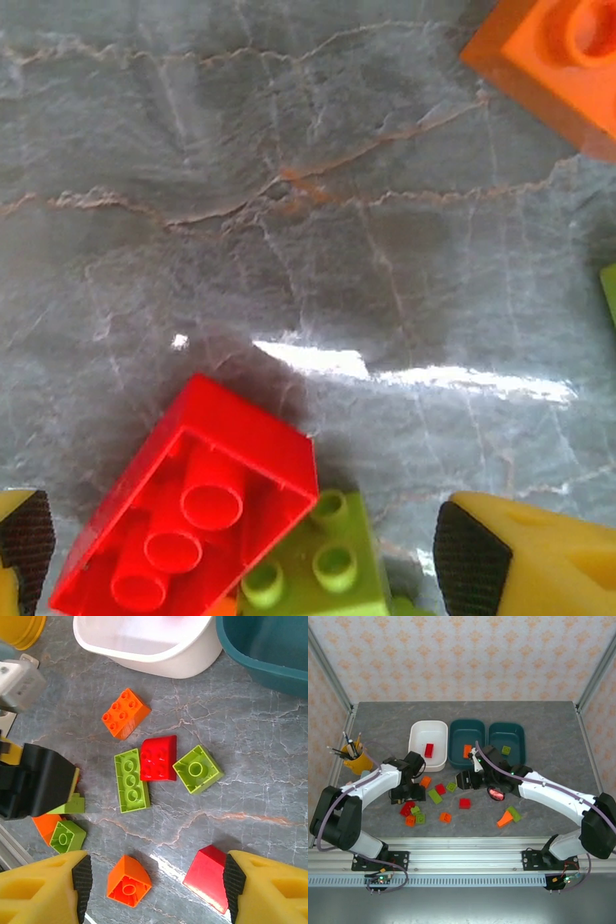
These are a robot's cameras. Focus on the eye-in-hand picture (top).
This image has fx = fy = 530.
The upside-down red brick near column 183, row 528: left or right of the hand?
left
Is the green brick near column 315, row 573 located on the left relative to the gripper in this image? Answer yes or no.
no
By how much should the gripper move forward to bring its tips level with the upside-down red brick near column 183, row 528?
approx. 0.4 inches
